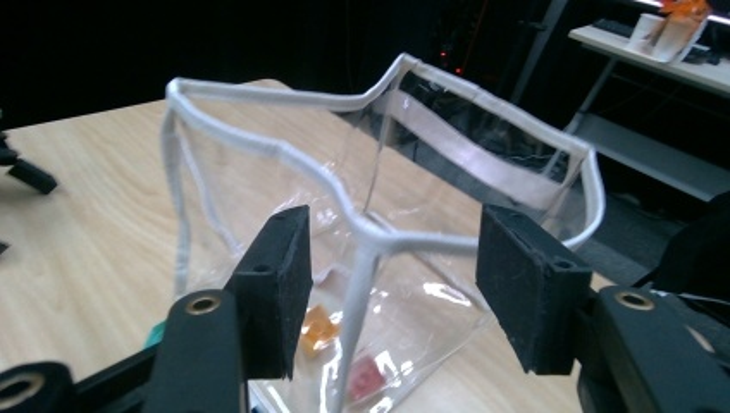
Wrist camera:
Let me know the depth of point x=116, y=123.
Looks like 53.9 centimeters.
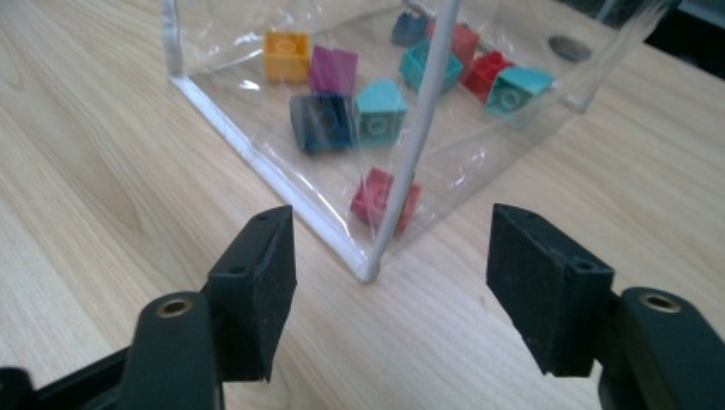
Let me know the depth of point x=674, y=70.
Looks like 36.4 centimeters.
